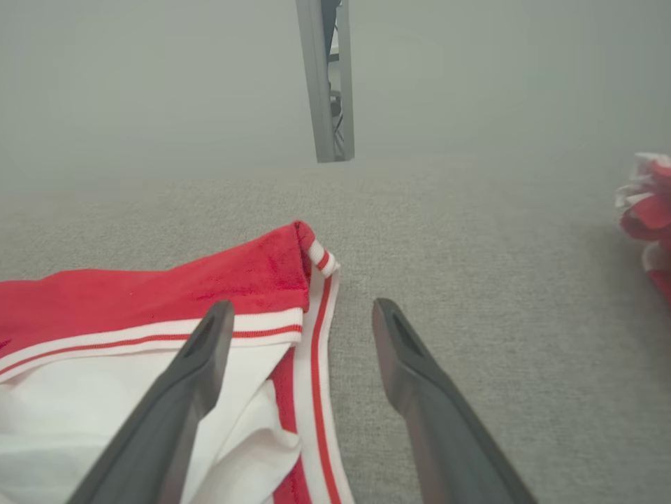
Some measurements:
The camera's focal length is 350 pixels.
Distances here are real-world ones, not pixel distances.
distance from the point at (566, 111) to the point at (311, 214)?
Roughly 53.6 cm
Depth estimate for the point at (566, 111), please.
Roughly 58.7 cm
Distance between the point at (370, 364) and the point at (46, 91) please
Roughly 77.7 cm
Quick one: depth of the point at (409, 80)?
Roughly 57.7 cm
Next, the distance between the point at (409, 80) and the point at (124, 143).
Roughly 53.0 cm
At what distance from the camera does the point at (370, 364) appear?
Roughly 15.5 cm
